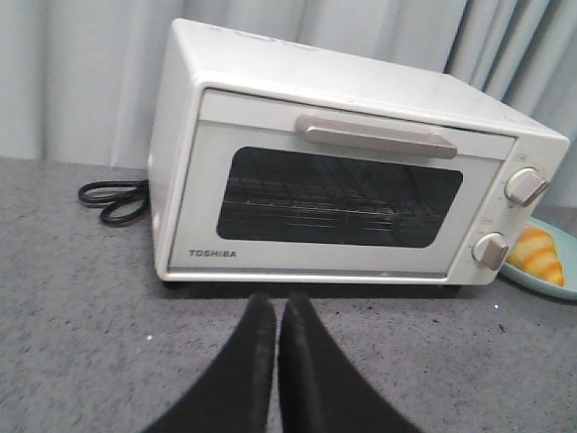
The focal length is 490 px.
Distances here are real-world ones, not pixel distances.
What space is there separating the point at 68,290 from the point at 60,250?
57 mm

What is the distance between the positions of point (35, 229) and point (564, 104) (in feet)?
2.620

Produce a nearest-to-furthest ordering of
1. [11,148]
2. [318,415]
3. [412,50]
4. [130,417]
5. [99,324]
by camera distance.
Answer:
[318,415]
[130,417]
[99,324]
[11,148]
[412,50]

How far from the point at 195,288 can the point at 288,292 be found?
8.9 centimetres

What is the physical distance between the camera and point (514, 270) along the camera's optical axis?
0.600m

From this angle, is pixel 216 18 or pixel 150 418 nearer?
pixel 150 418

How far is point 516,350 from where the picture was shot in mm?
498

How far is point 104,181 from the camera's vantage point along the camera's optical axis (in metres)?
0.539

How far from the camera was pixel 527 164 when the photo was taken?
0.454m

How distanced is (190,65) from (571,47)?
0.674 m

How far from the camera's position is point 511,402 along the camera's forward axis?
0.434 meters

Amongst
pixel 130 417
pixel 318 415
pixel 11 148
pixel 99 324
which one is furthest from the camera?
pixel 11 148

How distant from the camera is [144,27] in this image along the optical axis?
0.524 metres

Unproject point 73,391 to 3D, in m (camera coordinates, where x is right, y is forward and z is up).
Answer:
(-0.143, 0.334, -0.117)

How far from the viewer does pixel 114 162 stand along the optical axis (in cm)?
60.6

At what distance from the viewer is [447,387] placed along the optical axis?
429 millimetres

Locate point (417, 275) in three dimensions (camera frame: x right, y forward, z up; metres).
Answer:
(0.129, 0.496, -0.059)

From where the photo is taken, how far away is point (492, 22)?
0.690m

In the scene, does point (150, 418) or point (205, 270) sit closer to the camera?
point (150, 418)

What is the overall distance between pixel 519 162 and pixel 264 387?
17.17 inches

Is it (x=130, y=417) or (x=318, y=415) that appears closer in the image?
(x=318, y=415)

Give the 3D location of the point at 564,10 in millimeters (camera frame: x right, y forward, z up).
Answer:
(400, 705, 299)

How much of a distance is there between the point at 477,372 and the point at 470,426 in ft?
0.223
